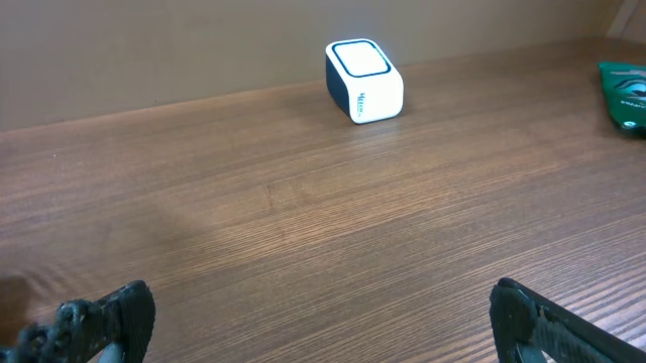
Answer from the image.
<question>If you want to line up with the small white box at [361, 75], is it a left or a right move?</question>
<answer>Confirmed: right.</answer>
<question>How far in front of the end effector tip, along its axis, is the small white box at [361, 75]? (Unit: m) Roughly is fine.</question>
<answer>About 0.42 m along the axis.</answer>
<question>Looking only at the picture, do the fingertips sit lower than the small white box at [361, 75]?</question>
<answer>Yes.</answer>
